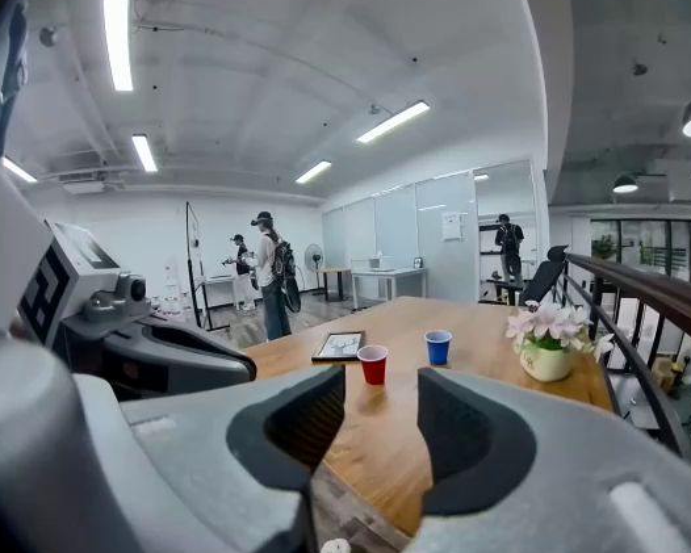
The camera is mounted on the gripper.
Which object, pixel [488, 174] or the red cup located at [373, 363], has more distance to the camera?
pixel [488, 174]
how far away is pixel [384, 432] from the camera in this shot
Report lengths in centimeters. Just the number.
30.2
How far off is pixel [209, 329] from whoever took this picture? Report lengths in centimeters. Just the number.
302.2
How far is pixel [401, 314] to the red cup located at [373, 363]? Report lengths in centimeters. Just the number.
55.6
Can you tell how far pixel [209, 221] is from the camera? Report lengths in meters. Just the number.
4.384
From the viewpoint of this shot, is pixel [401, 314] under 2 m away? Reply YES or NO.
YES
